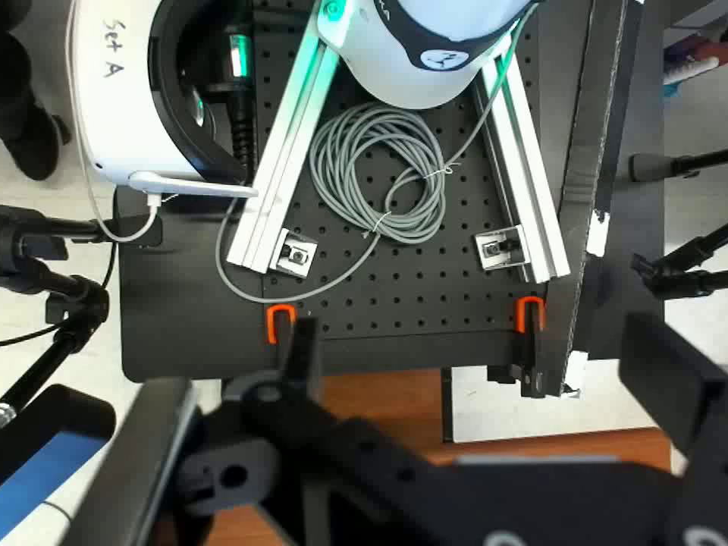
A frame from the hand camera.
(1) Can you tell me whether pixel column 70, row 331 or pixel column 305, row 496 is closer to the camera? Reply in plain English.
Solution: It looks like pixel column 305, row 496 is nearer.
(2) In this image, which is closer: the headset near column 121, row 91 or pixel column 10, row 72? Reply in plain English.
Solution: The nearer one is the headset near column 121, row 91.
(3) Which is closer to the camera if you compare pixel column 216, row 477 and pixel column 17, row 243? Reply in plain English.
Solution: Pixel column 216, row 477, by the look of it.
(4) i need the depth for pixel column 214, row 488
A rough figure will do. Reply in plain English.
Solution: It's roughly 0.11 m from the lens.
